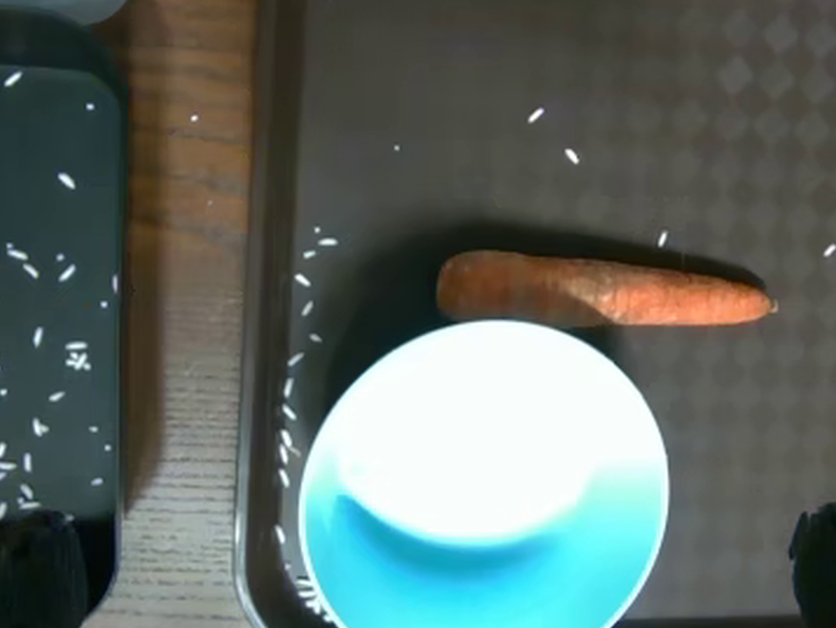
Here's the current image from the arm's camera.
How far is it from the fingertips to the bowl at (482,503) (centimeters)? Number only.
19.6
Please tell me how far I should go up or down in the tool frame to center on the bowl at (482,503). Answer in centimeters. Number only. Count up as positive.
-12.7
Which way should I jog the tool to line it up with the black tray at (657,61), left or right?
right
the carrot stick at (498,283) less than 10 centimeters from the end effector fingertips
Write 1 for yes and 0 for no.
0
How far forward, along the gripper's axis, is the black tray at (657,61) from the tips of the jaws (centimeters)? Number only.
22.0
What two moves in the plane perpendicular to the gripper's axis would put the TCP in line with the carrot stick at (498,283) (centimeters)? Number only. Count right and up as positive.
(2.4, -5.0)
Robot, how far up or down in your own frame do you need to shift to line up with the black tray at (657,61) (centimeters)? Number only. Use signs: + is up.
2.1
